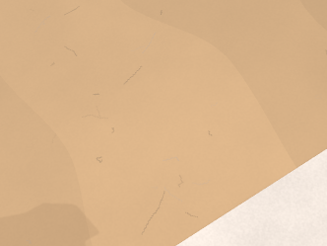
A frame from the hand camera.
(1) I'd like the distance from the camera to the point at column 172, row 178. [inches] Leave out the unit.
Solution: 6.9
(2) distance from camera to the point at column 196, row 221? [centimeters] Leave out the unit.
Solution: 16.9
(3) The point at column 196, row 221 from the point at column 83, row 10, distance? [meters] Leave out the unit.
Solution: 0.095
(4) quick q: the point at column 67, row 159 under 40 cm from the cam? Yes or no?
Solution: yes
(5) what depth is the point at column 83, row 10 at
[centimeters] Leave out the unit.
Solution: 21.4
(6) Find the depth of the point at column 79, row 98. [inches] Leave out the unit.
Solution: 7.7
